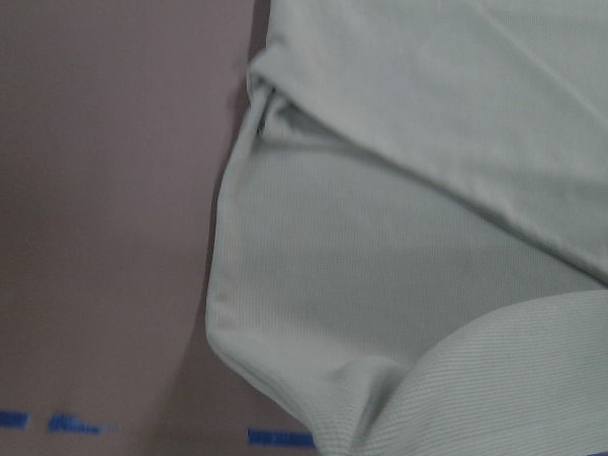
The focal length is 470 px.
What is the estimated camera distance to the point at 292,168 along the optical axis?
1.124 feet

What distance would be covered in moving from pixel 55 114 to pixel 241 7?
0.529 feet

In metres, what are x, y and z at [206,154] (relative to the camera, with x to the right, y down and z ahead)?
(-0.072, -0.055, 0.348)

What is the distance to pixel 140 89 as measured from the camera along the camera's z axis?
34.7 centimetres

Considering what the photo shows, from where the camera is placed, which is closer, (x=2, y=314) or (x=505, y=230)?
(x=2, y=314)

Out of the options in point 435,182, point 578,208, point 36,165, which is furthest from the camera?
point 578,208

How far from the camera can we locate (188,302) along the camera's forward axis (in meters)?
0.333

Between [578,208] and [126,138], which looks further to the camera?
[578,208]

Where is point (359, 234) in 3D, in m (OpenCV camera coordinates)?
(0.040, 0.004, 0.341)

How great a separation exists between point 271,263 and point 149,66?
17.4cm

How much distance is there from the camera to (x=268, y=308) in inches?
12.82

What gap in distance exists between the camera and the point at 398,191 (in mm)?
352

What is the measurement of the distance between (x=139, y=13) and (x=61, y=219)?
165 mm

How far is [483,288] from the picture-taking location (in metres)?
0.356

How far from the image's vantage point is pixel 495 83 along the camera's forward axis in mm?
387

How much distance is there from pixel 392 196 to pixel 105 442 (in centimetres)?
26.1

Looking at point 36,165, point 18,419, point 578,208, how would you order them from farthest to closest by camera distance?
point 578,208
point 36,165
point 18,419

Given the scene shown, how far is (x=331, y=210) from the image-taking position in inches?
13.39

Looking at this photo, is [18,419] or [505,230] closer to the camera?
[18,419]

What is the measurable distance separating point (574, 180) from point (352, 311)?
0.731 ft

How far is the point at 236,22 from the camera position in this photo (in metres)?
0.368

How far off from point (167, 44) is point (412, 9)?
19.7 cm

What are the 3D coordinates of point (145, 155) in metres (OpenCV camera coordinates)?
(-0.115, -0.053, 0.341)
